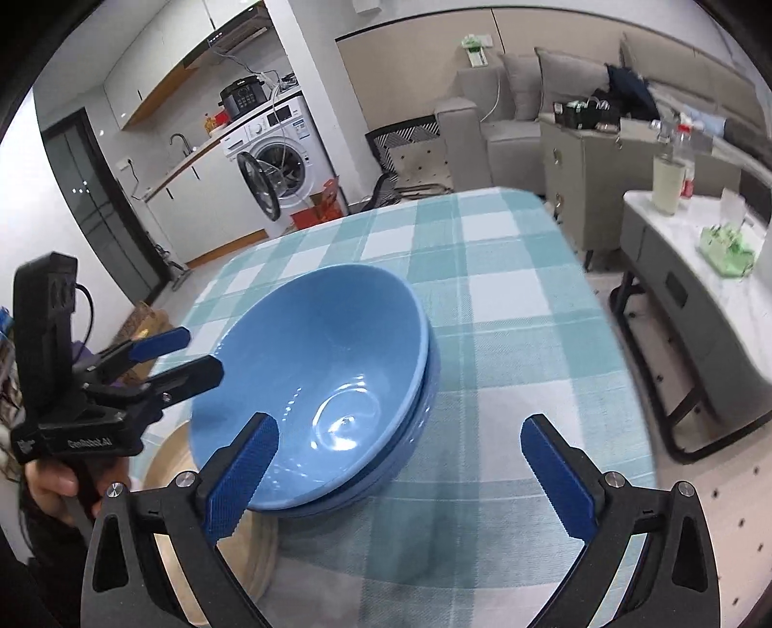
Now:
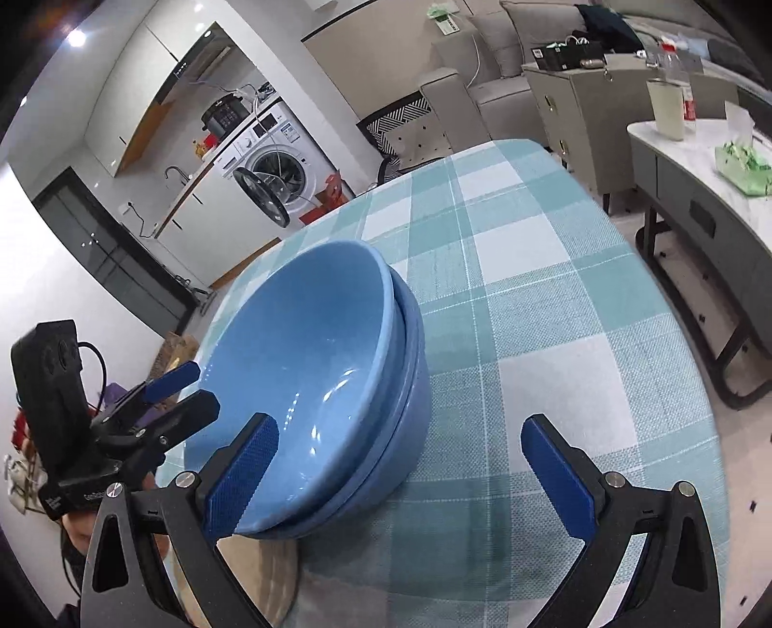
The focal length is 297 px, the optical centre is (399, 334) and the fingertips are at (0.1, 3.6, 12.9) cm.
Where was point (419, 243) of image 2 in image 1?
[417, 273]
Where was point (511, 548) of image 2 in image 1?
[477, 544]
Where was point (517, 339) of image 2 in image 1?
[495, 374]
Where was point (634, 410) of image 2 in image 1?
[586, 443]
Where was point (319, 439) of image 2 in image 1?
[318, 435]
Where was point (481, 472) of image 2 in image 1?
[455, 478]
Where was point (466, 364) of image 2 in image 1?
[449, 388]
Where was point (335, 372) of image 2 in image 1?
[333, 376]
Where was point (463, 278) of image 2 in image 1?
[455, 313]
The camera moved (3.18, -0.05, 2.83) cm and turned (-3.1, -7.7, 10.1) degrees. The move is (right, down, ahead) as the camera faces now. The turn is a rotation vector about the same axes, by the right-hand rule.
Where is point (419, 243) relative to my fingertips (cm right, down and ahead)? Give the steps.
Match in image 1: (417, 273)
Lens distortion: small
Corrected for the turn = (417, 273) rotated by (3.1, 7.7, -10.1) degrees = (445, 249)
Parallax in x = 445 − 419 = 26 px
Pixels from centre = 445 − 399 = 46 px
Depth = (focal length × move right − pixels from centre × move ahead) ÷ parallax = (297 × 3.18 − 46 × 2.83) ÷ 26 = (944.46 − 130.18) ÷ 26 = 814.28 ÷ 26 = 31.3 cm
Right of the camera ≈ 2.1 cm
Down from the camera ≈ -9.9 cm
Offset = (right, down, depth) − fingertips = (2.1, -9.9, 31.3) − (0.1, 3.6, 12.9) = (2.0, -13.5, 18.4) cm
Would the fingertips close on that exact spot? no
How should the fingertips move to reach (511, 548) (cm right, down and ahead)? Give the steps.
Match in image 1: (477, 544)
Lens distortion: large, but it has little effect on this depth
Corrected for the turn = (477, 544) rotated by (3.1, 7.7, -10.1) degrees = (553, 511)
Parallax in x = 553 − 511 = 42 px
Pixels from centre = 553 − 399 = 154 px
Depth = (focal length × move right − pixels from centre × move ahead) ÷ parallax = (297 × 3.18 − 154 × 2.83) ÷ 42 = (944.46 − 435.82) ÷ 42 = 508.64 ÷ 42 = 12.1 cm
Right of the camera ≈ 6.1 cm
Down from the camera ≈ 11.6 cm
Offset = (right, down, depth) − fingertips = (6.1, 11.6, 12.1) − (0.1, 3.6, 12.9) = (6.0, 8.0, -0.8) cm
Would the fingertips close on that exact spot? no
